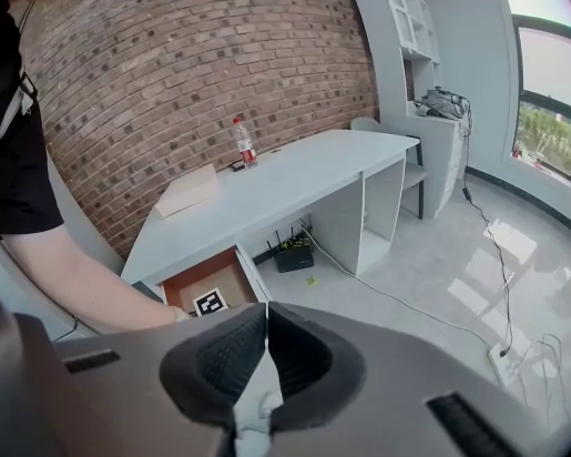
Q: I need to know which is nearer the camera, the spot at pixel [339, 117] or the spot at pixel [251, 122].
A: That would be the spot at pixel [251, 122].
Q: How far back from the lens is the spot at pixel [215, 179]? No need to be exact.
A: Roughly 60 centimeters.
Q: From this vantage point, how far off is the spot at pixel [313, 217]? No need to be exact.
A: Depth: 112 centimeters.
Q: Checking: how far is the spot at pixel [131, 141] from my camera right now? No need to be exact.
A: About 55 centimeters.
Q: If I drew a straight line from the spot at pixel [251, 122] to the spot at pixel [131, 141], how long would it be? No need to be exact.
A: Roughly 64 centimeters.
